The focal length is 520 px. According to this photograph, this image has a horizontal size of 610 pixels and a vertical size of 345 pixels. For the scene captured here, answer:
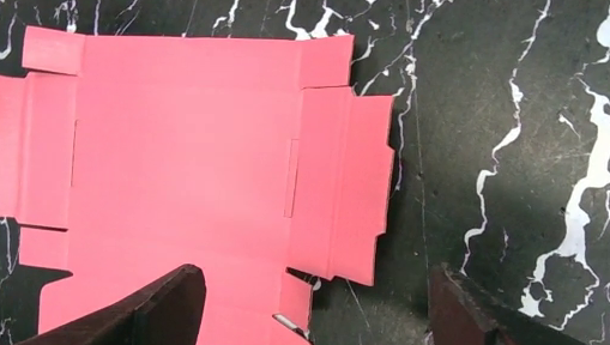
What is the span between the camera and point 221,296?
0.247 meters

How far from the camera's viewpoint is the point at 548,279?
19.5 centimetres

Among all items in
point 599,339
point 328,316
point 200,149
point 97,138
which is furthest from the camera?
point 97,138

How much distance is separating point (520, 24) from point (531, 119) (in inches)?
1.46

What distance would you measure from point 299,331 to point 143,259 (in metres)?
0.088

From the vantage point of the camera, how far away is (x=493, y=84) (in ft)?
0.674

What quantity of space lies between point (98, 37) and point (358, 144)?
0.155 meters

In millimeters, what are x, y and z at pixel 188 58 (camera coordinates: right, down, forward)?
(-55, -54, 257)

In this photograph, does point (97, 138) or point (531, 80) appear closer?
point (531, 80)

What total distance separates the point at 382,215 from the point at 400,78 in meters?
0.063

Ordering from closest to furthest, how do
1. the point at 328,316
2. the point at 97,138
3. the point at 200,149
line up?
1. the point at 328,316
2. the point at 200,149
3. the point at 97,138

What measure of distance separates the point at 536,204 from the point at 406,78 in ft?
0.240

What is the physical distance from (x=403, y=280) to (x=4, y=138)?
21.7cm

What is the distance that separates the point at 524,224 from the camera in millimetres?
199

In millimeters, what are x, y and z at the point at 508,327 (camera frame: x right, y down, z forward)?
(37, 28, 90)

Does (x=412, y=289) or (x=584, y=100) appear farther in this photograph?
(x=412, y=289)

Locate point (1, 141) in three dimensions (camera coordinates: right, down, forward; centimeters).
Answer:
(-15.7, -1.5, 28.1)

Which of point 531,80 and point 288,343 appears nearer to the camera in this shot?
point 531,80

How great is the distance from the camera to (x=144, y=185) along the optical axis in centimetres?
26.4

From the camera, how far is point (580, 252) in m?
0.191

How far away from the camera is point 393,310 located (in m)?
0.218

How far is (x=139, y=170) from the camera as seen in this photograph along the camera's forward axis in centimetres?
26.5

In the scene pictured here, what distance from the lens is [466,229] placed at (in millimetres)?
207
